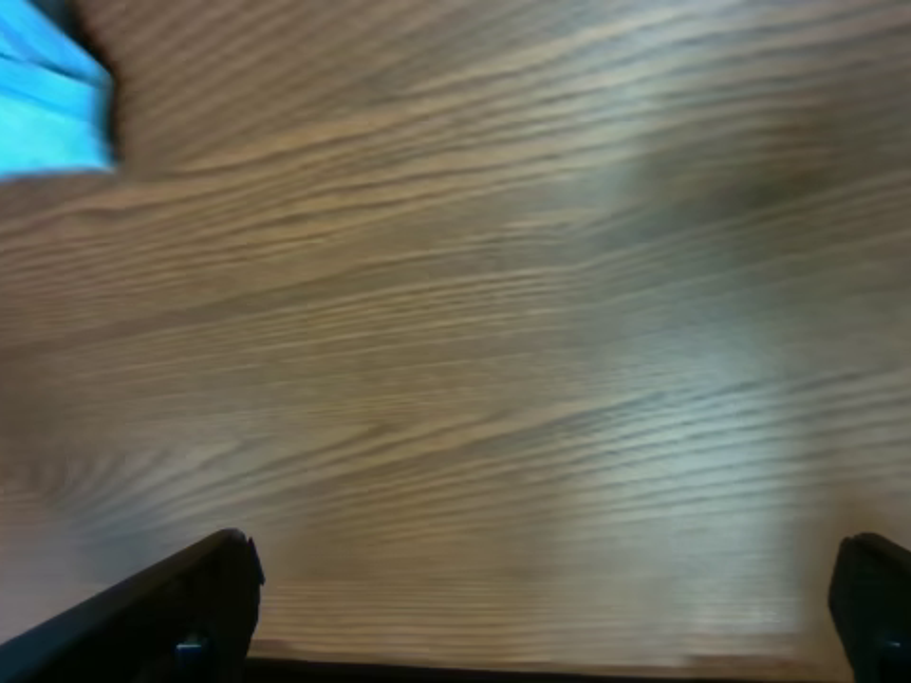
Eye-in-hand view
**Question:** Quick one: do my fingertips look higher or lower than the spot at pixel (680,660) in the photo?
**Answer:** In the photo, the fingertips appear higher than the spot at pixel (680,660).

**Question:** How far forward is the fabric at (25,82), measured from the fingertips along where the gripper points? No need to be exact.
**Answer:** 9 in or so.

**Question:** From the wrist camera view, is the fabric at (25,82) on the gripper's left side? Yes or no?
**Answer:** yes

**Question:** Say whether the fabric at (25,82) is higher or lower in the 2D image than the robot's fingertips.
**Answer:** The fabric at (25,82) is higher in the 2D image.

